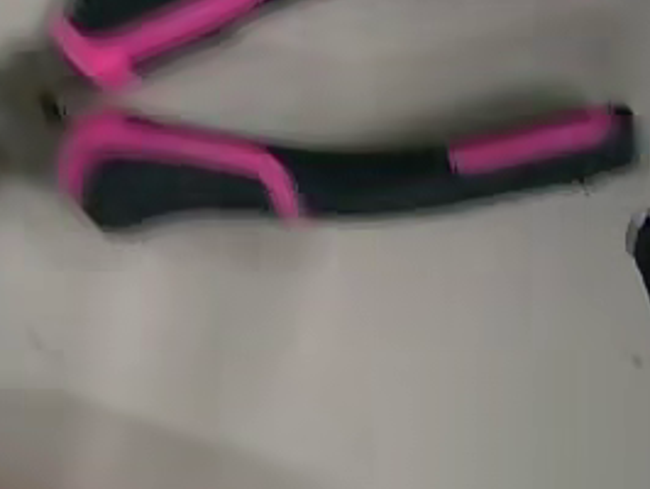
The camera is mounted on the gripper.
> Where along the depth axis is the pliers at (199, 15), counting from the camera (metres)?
Approximately 0.165 m.
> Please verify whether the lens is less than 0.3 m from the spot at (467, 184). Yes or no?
yes
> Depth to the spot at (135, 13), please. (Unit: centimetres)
I'd estimate 16.4 cm.
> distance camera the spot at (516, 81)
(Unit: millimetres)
170 mm from the camera.
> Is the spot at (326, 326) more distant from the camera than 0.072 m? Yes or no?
yes
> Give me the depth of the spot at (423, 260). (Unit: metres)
I'd estimate 0.172 m.
